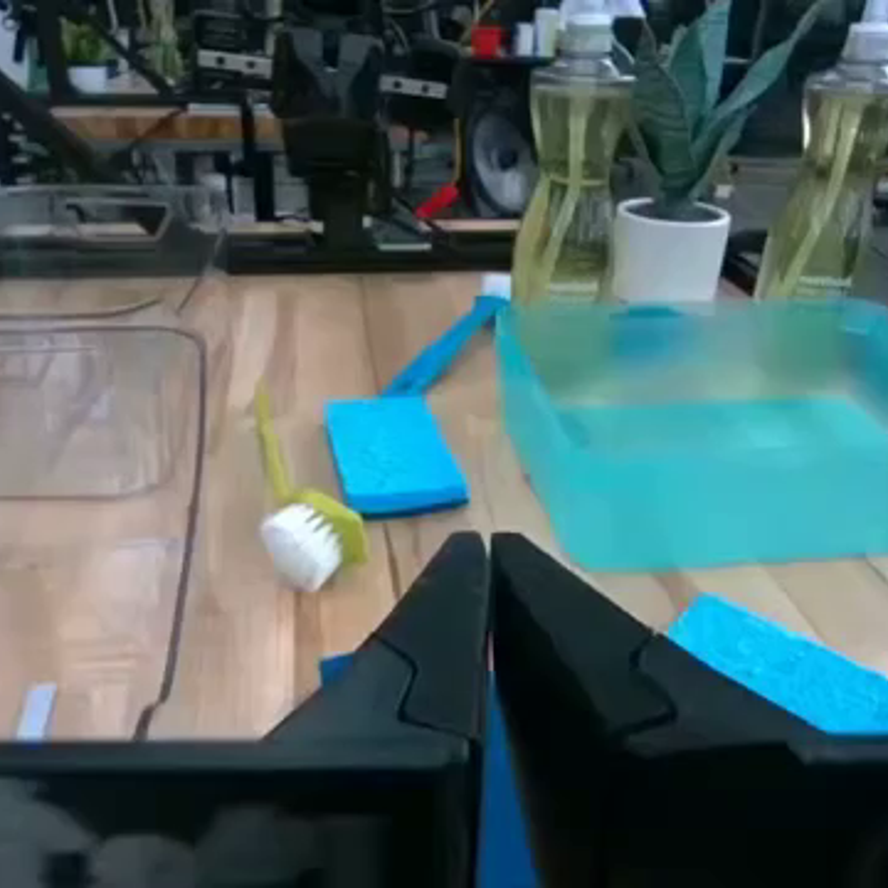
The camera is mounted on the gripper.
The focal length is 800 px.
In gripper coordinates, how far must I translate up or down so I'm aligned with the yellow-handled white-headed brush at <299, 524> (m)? down 0.101m
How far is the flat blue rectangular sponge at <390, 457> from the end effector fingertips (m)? roughly 0.322m
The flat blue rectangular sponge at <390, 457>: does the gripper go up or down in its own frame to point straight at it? down
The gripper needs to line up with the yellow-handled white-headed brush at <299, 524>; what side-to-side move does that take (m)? left 0.066m
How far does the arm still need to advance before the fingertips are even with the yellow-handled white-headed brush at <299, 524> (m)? roughly 0.215m
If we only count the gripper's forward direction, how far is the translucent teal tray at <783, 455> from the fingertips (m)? roughly 0.224m
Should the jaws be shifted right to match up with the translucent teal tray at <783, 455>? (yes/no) yes
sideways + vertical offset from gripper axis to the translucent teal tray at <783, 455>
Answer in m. right 0.142m, then down 0.072m
